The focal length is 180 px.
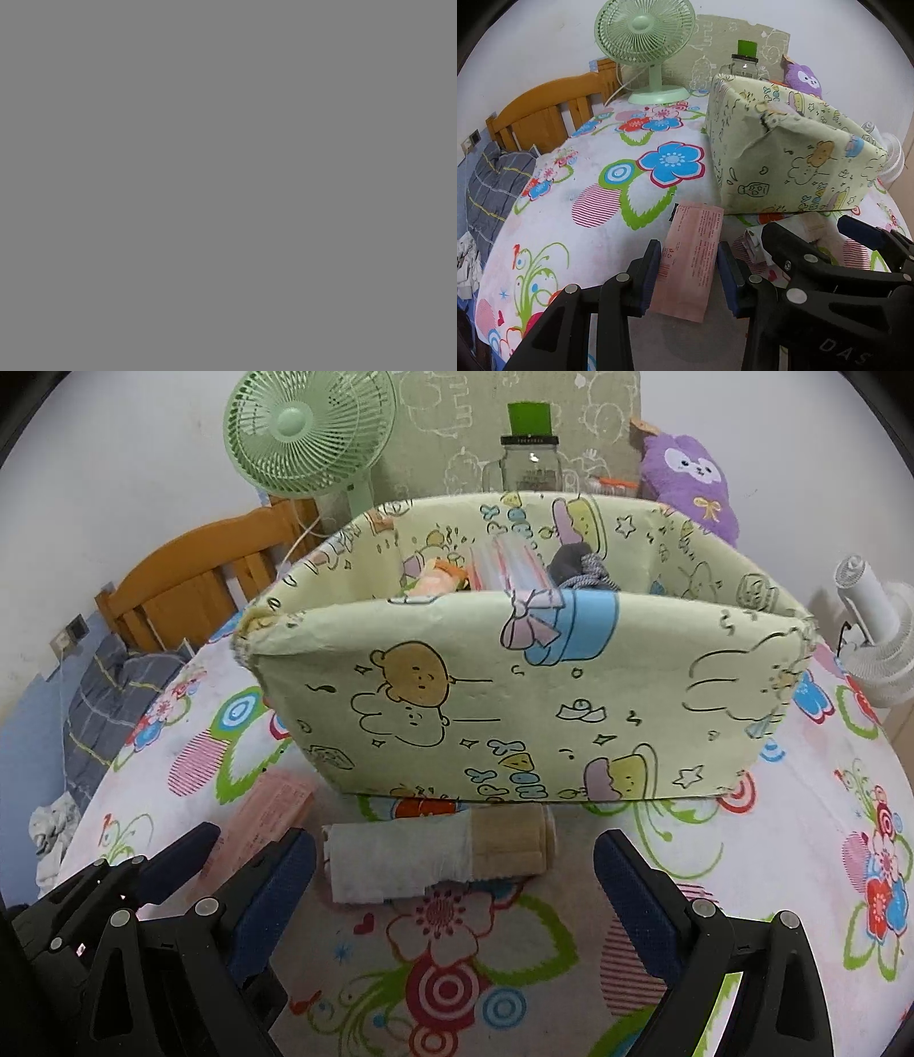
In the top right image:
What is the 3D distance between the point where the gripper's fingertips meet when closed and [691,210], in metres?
0.029

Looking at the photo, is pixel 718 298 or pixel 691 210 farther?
pixel 691 210

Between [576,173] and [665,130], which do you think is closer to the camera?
[576,173]

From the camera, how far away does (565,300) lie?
0.054 meters

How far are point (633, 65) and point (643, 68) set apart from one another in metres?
0.193

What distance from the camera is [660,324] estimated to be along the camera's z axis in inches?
3.68

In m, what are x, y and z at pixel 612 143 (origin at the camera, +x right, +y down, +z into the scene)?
(-0.116, -0.087, 0.246)

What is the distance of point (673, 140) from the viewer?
9.80 inches

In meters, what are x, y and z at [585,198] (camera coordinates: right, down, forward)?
(-0.109, -0.001, 0.167)

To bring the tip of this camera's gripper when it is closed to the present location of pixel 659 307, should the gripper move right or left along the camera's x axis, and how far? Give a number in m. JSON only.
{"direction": "left", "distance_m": 0.018}

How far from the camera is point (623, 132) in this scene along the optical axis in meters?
0.269

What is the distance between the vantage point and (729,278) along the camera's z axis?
0.080m

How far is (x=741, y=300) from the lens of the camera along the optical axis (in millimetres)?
66

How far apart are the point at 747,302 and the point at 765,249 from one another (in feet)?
0.145

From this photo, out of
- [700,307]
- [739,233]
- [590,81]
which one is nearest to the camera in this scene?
[700,307]

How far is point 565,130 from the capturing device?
58.8 centimetres

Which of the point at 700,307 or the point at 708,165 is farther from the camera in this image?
the point at 708,165

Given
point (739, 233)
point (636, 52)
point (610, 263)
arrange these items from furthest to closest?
point (636, 52), point (739, 233), point (610, 263)

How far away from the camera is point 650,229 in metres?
0.145

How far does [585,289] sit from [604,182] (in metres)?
0.140

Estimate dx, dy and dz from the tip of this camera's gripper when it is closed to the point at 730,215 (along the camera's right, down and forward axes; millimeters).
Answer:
(40, -20, 25)

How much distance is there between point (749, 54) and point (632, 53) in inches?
11.07

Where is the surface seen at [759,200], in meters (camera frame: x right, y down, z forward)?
(0.058, 0.001, 0.132)

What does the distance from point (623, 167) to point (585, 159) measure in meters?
0.071

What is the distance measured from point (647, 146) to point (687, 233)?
15.6 centimetres

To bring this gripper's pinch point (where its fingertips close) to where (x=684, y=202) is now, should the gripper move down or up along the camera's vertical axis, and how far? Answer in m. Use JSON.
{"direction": "up", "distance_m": 0.032}

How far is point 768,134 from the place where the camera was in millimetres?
85
